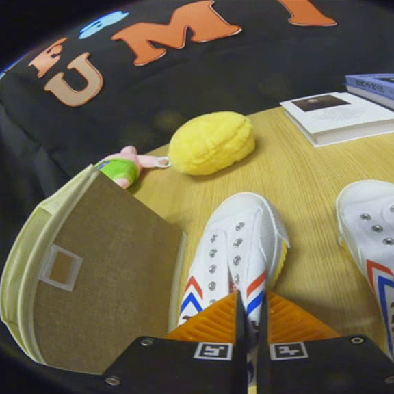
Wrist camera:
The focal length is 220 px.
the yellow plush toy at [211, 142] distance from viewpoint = 299 mm.
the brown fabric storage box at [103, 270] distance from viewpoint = 156 mm.
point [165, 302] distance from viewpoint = 194 mm.
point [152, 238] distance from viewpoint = 220 mm.
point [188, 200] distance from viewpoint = 328 mm.
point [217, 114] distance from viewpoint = 320 mm.
